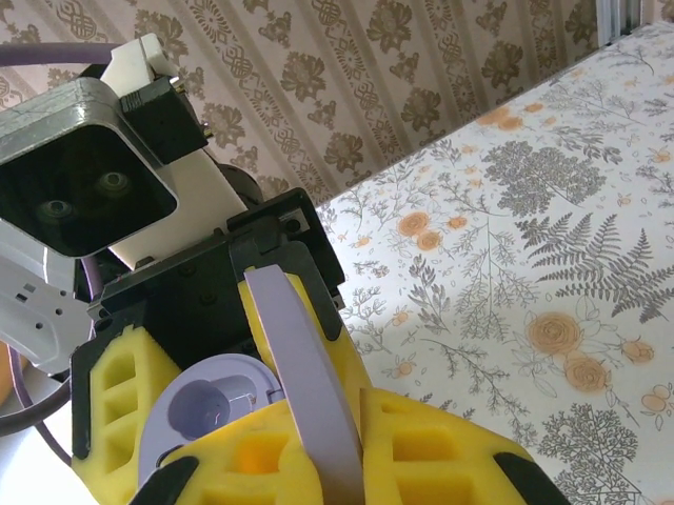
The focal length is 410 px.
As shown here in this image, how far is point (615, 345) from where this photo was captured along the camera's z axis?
30.9 cm

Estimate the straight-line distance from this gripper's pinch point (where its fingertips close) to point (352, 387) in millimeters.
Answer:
15

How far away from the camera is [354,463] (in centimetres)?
6.4

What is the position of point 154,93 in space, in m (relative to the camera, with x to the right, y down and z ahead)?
(-0.053, -0.045, 0.115)

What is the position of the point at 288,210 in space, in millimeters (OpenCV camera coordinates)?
(-20, -16, 159)

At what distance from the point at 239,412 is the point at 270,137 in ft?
1.91

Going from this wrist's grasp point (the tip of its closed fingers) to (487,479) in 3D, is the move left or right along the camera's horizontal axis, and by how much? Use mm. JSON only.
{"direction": "right", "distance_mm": 19}

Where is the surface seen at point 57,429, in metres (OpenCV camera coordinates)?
(-0.380, 0.239, 0.546)

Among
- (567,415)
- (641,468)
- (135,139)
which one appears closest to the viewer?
(135,139)

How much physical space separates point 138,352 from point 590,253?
0.38 meters

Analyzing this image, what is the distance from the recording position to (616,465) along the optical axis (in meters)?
0.26

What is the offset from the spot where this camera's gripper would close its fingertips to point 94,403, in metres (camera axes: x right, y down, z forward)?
(-0.073, 0.009, 0.026)

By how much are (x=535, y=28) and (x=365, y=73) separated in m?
0.27

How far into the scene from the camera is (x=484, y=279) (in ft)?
1.33

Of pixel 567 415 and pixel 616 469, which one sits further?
pixel 567 415

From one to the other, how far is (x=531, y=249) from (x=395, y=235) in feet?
0.53

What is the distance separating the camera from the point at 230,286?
15.6 cm

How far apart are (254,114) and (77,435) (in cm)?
56.6

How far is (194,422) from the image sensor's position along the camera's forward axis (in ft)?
0.36

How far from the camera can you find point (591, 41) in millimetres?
651

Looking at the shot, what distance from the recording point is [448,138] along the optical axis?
600 millimetres

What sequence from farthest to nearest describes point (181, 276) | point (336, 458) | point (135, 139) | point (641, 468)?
point (641, 468) → point (181, 276) → point (135, 139) → point (336, 458)

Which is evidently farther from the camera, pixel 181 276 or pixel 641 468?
pixel 641 468

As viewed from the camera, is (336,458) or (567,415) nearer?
(336,458)

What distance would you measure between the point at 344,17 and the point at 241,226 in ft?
1.69

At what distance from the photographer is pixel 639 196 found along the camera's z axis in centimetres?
38.8

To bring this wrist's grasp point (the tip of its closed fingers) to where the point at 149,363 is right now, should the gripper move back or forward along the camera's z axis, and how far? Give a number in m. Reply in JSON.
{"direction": "forward", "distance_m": 0.031}
